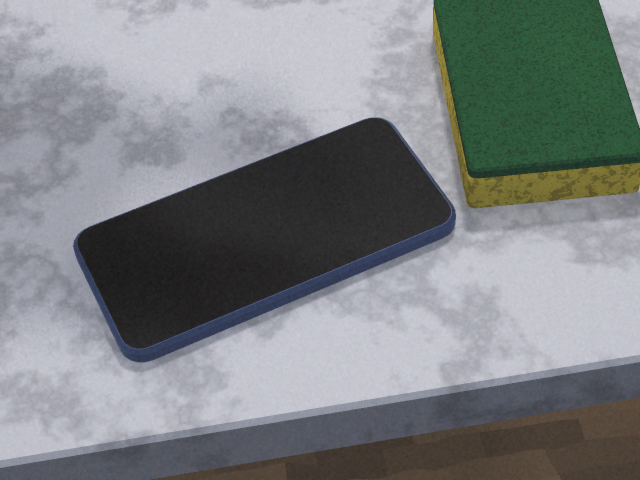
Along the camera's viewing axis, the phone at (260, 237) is 54.7 centimetres out.
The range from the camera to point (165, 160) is 58.7 centimetres.
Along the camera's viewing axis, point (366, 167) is 56.7 centimetres out.
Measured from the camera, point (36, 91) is 61.8 centimetres away.
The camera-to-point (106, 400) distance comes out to 51.1 centimetres.
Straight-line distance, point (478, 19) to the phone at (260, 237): 14.3 centimetres.
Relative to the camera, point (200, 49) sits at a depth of 63.0 centimetres.
